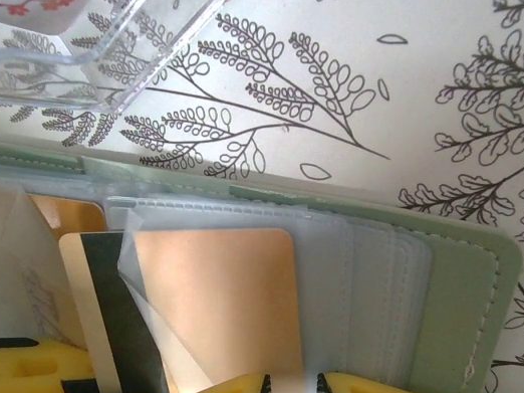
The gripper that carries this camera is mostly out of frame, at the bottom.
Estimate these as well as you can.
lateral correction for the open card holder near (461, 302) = 3.1 cm to the right.
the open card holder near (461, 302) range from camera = 7.4 cm.
